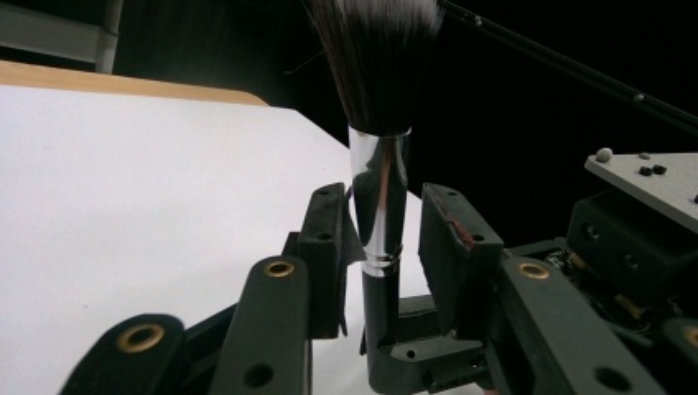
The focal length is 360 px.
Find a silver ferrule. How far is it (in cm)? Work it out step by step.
Pixel: (379, 152)
Edges: (354, 201), (405, 202)
Size in the image = √((405 − 354)² + (202 − 201)²) = 51 px
Actual size ≈ 1.3 cm
Depth = focal length × actual size ÷ size in the image = 360 × 1.3 ÷ 51 = 9.2 cm
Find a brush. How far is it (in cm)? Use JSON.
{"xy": [376, 33], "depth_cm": 6.0}
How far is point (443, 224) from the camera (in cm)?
8.3
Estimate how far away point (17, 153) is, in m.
0.239
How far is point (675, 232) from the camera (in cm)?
13.6
